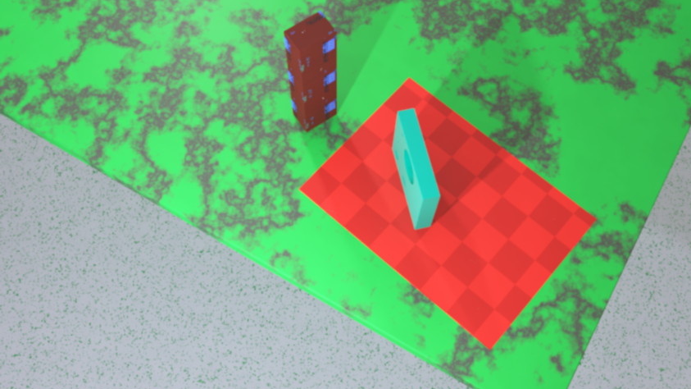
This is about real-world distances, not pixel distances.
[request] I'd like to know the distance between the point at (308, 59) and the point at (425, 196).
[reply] About 234 mm
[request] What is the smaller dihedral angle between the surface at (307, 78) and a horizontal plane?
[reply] About 90 deg
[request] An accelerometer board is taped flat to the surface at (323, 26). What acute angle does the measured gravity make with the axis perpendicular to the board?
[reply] About 0 deg
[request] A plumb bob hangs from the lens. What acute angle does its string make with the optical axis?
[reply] About 22 deg
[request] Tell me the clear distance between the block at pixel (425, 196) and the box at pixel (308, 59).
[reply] About 102 mm
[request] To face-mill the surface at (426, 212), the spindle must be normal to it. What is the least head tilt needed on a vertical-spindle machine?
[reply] About 90 deg
